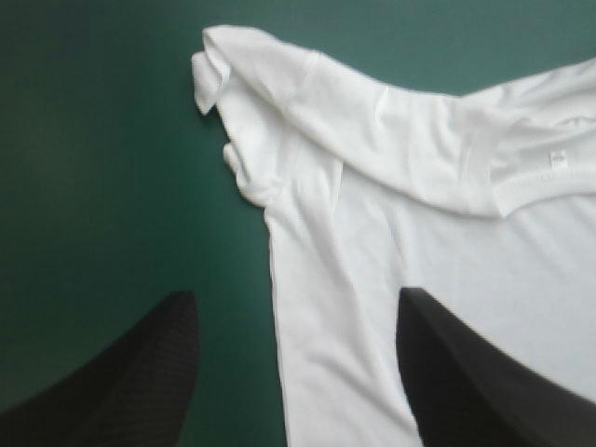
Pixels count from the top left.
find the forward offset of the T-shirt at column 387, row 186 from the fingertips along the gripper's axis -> around 272 mm
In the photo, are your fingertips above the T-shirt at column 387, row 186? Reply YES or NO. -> NO
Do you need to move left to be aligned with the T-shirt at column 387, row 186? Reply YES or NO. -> NO
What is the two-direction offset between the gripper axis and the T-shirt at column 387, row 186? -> 81 mm right / 57 mm down
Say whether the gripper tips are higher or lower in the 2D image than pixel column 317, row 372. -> higher
